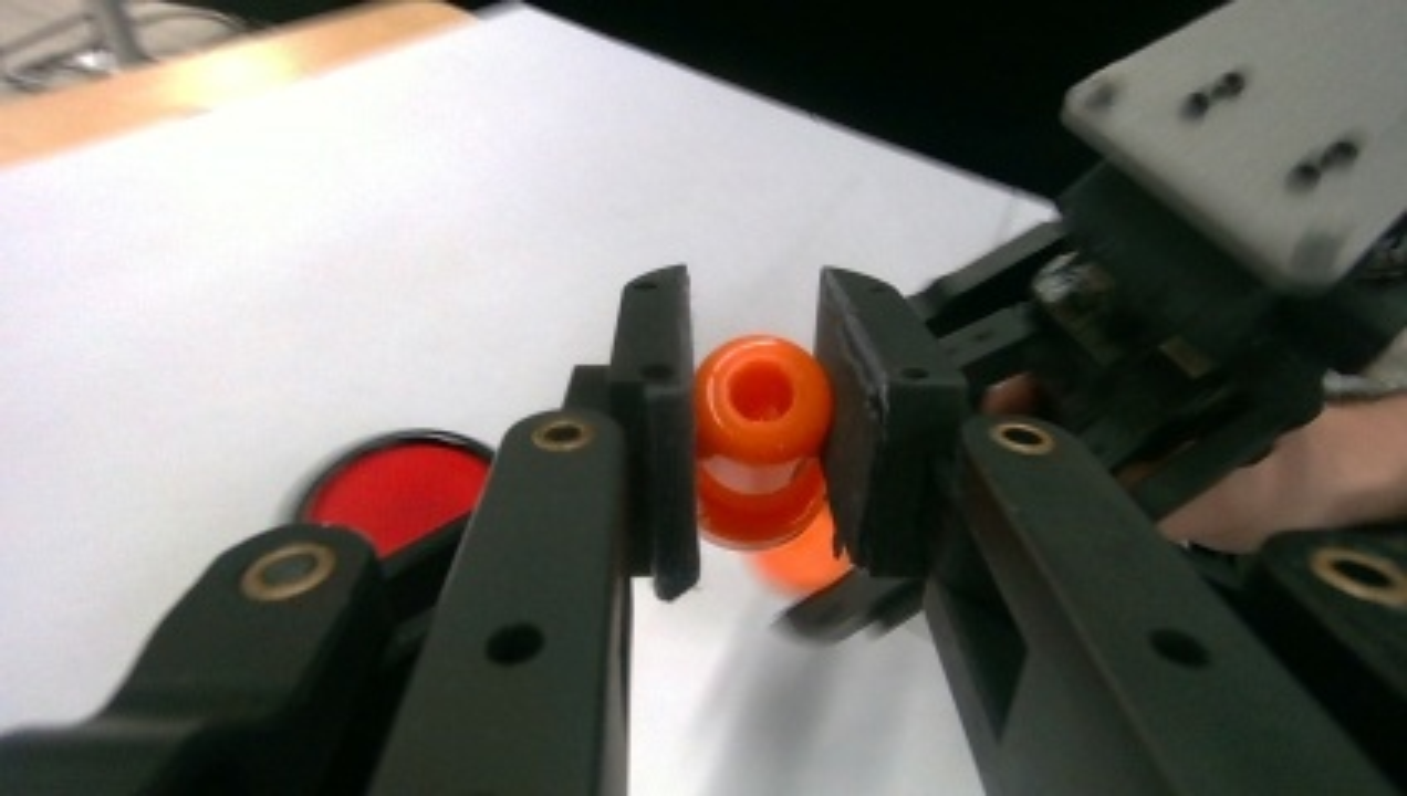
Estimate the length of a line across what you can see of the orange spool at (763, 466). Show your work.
Physical span ≈ 3.0 cm
Edges: (763, 336), (763, 545)
Span in pixels = 545 − 336 = 209 px
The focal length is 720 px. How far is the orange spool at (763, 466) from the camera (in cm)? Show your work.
Distance = focal length × physical span / span in pixels = 720 × 3.0 / 209 = 10.3 cm
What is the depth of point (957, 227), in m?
0.418
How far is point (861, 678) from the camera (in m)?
0.211
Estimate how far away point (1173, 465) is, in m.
0.154
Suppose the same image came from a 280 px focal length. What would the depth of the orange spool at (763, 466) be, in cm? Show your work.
Distance = focal length × physical span / span in pixels = 280 × 3.0 / 209 = 4.0 cm
